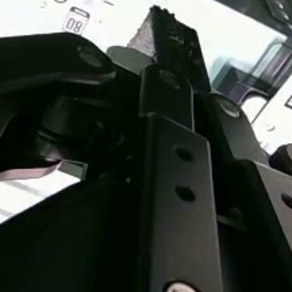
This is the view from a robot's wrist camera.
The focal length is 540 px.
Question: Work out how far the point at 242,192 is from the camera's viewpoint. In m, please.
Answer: Approximately 0.099 meters.

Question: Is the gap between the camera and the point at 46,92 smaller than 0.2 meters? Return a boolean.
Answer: True

